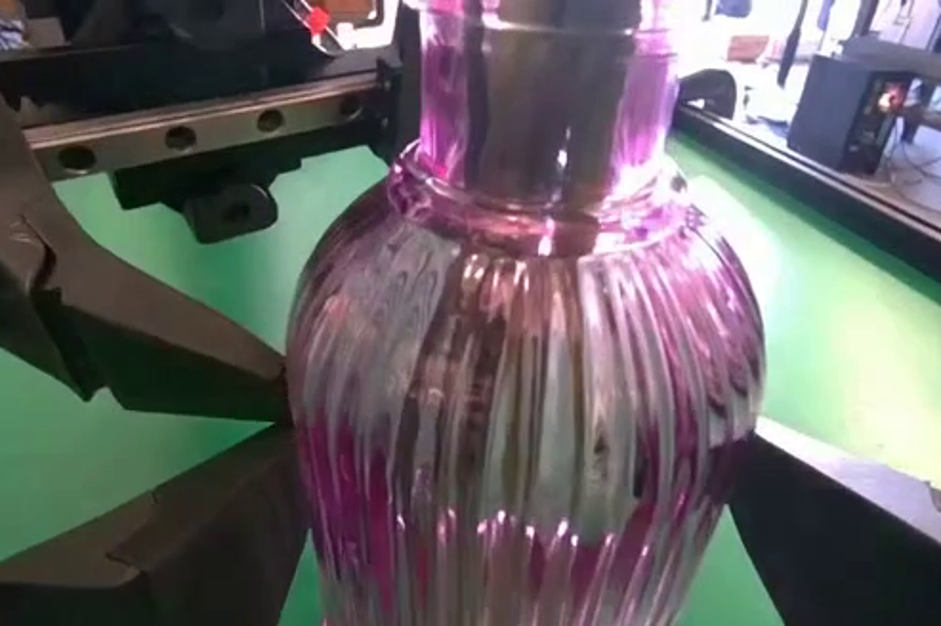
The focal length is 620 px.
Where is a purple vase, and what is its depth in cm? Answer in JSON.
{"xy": [527, 331], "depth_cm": 7.1}
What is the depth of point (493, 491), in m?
0.073
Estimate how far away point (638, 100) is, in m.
0.068
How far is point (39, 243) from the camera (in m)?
0.092
